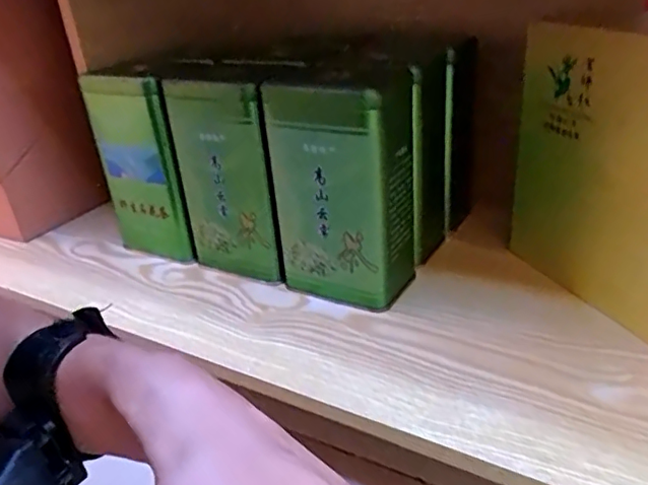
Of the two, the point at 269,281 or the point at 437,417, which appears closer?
the point at 437,417

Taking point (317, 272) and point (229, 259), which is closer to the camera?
point (317, 272)

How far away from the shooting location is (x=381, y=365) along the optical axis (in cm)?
42.4

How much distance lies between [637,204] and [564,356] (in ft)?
0.395

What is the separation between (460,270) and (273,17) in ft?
1.131

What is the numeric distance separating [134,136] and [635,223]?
0.431 m

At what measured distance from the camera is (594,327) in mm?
449

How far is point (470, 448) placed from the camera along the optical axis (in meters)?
0.350

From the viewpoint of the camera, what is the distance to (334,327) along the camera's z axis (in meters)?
0.471

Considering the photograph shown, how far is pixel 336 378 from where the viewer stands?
418 mm

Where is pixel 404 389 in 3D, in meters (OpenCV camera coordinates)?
(0.057, 0.103, 0.401)

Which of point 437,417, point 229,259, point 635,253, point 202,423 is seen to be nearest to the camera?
point 202,423

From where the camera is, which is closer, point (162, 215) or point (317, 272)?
point (317, 272)

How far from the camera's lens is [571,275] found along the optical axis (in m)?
0.484

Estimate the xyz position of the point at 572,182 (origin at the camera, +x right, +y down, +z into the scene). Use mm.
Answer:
(201, -49, 464)

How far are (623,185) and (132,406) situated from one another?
1.204 feet

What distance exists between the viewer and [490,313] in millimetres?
485

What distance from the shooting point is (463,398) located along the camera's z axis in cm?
38.9

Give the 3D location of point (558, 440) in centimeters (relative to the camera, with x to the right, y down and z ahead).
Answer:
(14.4, 12.2, 35.2)

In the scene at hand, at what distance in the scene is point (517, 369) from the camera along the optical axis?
411 mm

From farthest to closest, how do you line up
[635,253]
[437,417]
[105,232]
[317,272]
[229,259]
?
[105,232] > [229,259] > [317,272] > [635,253] > [437,417]

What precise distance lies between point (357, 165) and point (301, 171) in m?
0.054
